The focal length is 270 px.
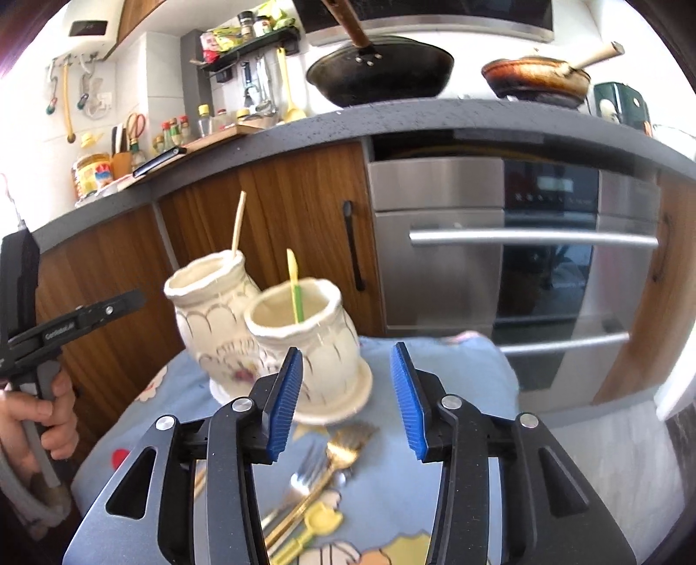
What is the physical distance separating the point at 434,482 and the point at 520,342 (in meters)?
0.358

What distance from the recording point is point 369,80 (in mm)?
421

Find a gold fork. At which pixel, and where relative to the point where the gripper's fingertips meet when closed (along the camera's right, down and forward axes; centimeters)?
[331,470], offset (-1.5, 11.1, 5.0)

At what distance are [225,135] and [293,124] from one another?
4.18 inches

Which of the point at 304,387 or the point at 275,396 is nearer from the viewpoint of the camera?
the point at 275,396

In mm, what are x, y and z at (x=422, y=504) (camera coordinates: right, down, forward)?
(55, 161, 145)

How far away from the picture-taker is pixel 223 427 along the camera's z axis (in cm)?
6.3

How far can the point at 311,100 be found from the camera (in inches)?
31.16

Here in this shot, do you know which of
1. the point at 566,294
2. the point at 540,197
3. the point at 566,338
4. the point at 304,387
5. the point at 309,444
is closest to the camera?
the point at 304,387

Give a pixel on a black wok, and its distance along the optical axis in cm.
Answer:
(383, 70), 39.3 cm

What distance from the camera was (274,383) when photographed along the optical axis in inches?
3.49

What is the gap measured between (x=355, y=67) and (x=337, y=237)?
0.355 metres

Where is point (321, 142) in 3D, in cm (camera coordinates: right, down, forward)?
(-3.8, -20.1, 33.3)

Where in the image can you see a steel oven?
(500, 244)

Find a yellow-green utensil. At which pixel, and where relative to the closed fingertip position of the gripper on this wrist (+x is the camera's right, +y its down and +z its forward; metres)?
(295, 287), offset (-0.048, -0.036, 0.103)

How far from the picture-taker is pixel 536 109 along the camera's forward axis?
0.759 ft

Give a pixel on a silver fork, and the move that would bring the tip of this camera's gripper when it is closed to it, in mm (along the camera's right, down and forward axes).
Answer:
(305,478), offset (-37, 123, 51)

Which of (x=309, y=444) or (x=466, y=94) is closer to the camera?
(x=309, y=444)

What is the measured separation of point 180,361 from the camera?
322 millimetres

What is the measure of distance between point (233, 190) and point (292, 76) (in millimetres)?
687

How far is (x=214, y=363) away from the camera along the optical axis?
0.209 meters

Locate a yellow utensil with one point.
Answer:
[311, 528]

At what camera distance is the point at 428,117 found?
0.283 meters
